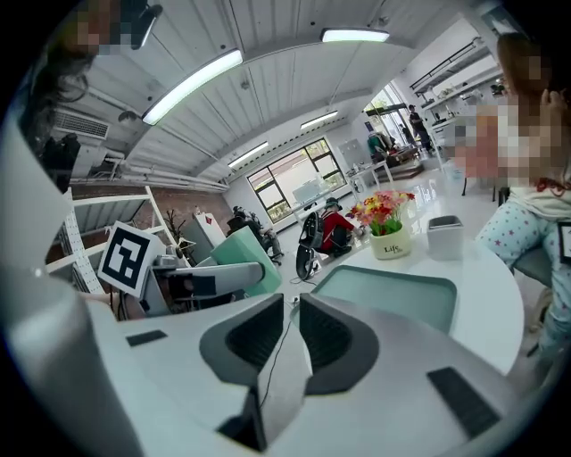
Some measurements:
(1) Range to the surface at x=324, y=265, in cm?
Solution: The depth is 167.5 cm.
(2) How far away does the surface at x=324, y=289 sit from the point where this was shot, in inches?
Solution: That's 14.8 in.
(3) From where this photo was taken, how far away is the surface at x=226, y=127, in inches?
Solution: The camera is 84.3 in from the surface at x=226, y=127.
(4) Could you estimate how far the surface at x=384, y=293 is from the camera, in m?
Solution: That's 0.252 m.
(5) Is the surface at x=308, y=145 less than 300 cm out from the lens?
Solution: No
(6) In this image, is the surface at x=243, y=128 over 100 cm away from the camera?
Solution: Yes
